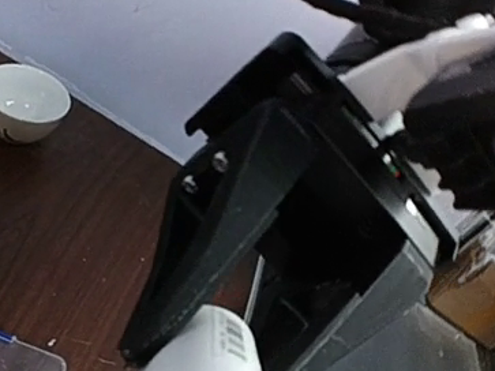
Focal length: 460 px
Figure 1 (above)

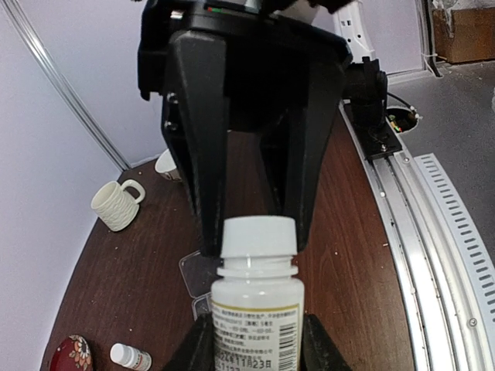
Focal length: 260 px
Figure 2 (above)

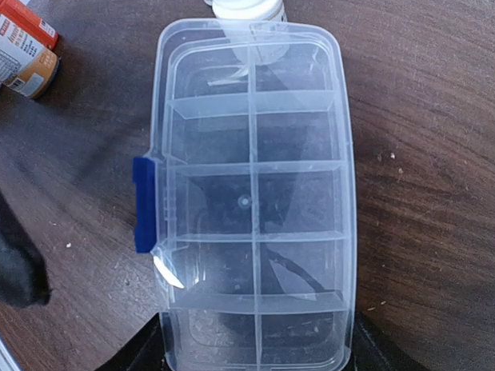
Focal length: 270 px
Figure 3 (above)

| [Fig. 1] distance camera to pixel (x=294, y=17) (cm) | 61.8 |
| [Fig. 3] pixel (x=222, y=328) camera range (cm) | 8.6 |
